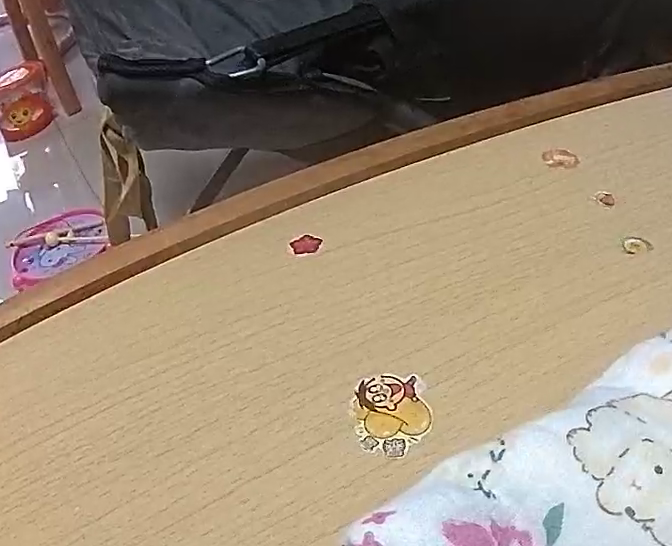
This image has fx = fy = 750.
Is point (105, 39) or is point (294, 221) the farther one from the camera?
point (105, 39)
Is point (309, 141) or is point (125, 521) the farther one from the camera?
point (309, 141)
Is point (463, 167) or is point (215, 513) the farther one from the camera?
point (463, 167)
